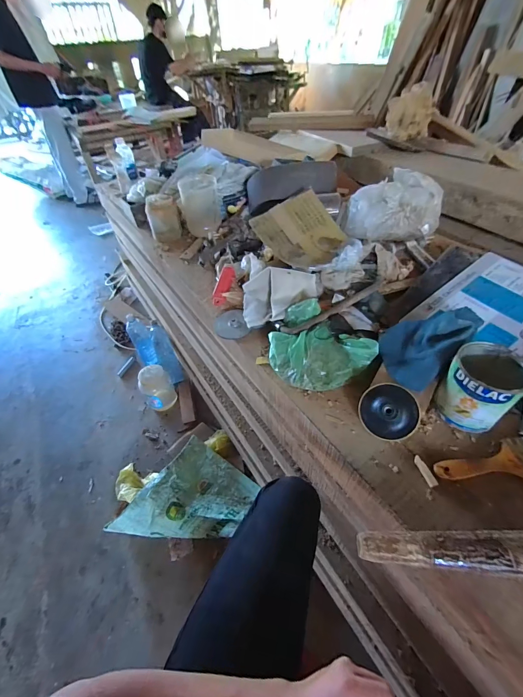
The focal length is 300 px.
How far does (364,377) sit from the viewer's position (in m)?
0.553

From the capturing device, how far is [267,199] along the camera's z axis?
93.2 cm

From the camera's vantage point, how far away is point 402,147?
1.223 meters

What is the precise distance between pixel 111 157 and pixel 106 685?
141.0cm

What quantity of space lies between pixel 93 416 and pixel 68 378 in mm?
296

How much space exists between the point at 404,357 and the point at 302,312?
0.712 feet

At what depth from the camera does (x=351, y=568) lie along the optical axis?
657 millimetres

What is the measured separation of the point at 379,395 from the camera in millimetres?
497

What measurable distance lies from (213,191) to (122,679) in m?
1.012

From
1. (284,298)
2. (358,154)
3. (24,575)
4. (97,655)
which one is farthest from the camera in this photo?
(358,154)

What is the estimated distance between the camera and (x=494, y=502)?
0.422m

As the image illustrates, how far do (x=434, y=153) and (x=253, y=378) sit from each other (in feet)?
3.807

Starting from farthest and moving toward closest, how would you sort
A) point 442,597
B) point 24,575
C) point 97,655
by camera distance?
1. point 24,575
2. point 97,655
3. point 442,597

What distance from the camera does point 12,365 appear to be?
5.030ft

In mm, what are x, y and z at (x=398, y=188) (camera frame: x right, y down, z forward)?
(346, -405, 760)

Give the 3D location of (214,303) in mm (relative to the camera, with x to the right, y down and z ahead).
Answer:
(-119, -114, 754)

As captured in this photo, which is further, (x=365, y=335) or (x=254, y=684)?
(x=365, y=335)

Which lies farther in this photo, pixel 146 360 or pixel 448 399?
pixel 146 360

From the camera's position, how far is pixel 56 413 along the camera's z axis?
1.373 m

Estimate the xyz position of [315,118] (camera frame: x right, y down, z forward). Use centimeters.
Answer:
(29.9, -126.5, 165.0)

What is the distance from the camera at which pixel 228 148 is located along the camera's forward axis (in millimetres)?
1309

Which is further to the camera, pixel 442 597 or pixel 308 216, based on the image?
pixel 308 216

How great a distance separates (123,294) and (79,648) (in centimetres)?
163.0
